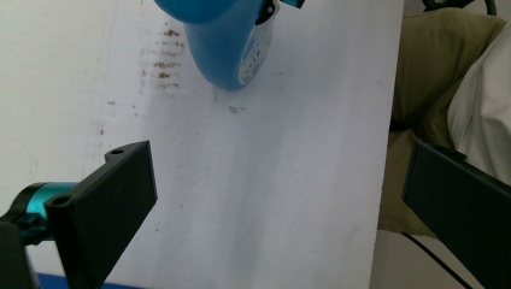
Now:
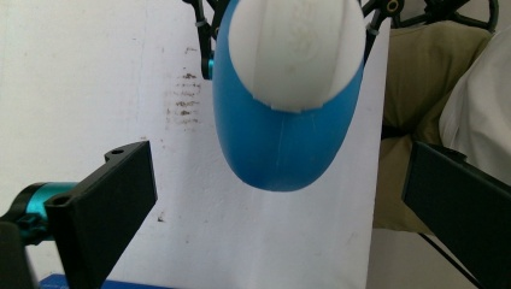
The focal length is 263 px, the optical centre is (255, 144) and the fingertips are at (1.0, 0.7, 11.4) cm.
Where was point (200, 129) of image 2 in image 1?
[181, 95]
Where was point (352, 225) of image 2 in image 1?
[355, 218]
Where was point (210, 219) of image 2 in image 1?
[186, 204]
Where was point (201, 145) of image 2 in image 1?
[181, 114]
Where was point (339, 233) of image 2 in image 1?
[339, 225]
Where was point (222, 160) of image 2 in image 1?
[205, 134]
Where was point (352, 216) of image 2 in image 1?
[355, 205]
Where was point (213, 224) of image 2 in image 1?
[190, 210]
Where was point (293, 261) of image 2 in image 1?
[284, 258]
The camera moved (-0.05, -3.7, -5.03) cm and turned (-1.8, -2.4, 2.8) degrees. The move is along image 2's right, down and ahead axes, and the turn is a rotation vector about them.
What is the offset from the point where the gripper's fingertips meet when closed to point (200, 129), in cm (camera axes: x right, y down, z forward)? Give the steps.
In image 1: (181, 95)
Lens distortion: small
Corrected for the turn = (181, 95) rotated by (1.8, 2.4, -2.8) degrees = (190, 90)
Shift in y = 90 − 129 = -39 px
Pixels from centre = 90 − 144 = -54 px
Depth = (focal length × move down − pixels from centre × move ahead) ÷ shift = (263 × (-3.7) − (-54) × (-5.03)) ÷ (-39) = (-973.1 − 271.62) ÷ (-39) = -1244.72 ÷ (-39) = 31.9 cm
Right of the camera = (x − centre x) × depth ÷ focal length = (200 − 255) × 31.9 ÷ 263 = -6.7 cm
Down from the camera = (y − centre y) × depth ÷ focal length = (129 − 144) × 31.9 ÷ 263 = -1.8 cm
Offset = (right, down, depth) − fingertips = (-6.7, -1.8, 31.9) − (1.0, 0.7, 11.4) = (-7.7, -2.5, 20.5) cm
Between the fingers? no
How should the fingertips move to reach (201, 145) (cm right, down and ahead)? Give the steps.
In image 1: (181, 114)
Lens distortion: small
Corrected for the turn = (181, 114) rotated by (1.8, 2.4, -2.8) degrees = (191, 109)
Shift in y = 109 − 145 = -36 px
Pixels from centre = 109 − 144 = -35 px
Depth = (focal length × move down − pixels from centre × move ahead) ÷ shift = (263 × (-3.7) − (-35) × (-5.03)) ÷ (-36) = (-973.1 − 176.05) ÷ (-36) = -1149.15 ÷ (-36) = 31.9 cm
Right of the camera = (x − centre x) × depth ÷ focal length = (201 − 255) × 31.9 ÷ 263 = -6.5 cm
Down from the camera = (y − centre y) × depth ÷ focal length = (145 − 144) × 31.9 ÷ 263 = 0.1 cm
Offset = (right, down, depth) − fingertips = (-6.5, 0.1, 31.9) − (1.0, 0.7, 11.4) = (-7.5, -0.6, 20.5) cm
Between the fingers? no
